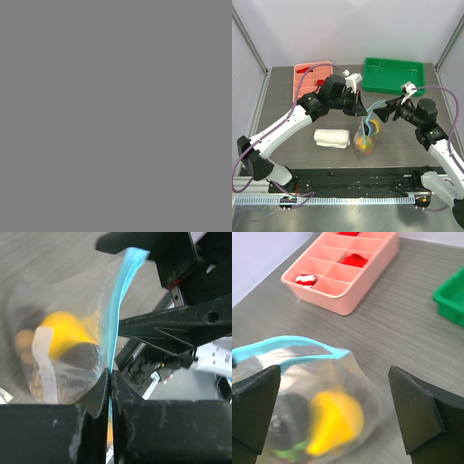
**Identify whichever of point (369, 429) and point (317, 277) lies farther from the camera.**
Point (317, 277)

**Depth of point (417, 320) from the viewer? [centimeters]**
About 44.7 cm

**Depth difference? point (313, 258) vs. point (347, 306). [centimeters]**
About 10.0 cm

**In this picture, how far from the camera is point (398, 253)? [centimeters]**
About 58.1 cm

**Find the distance between point (458, 403) and the camera. [centimeters]**
About 7.9 cm

**How far is point (458, 403) away from point (317, 277)? [centimeters]**
About 51.9 cm

**Distance of point (347, 306) relative to point (417, 320)? [centimeters]**
About 17.1 cm

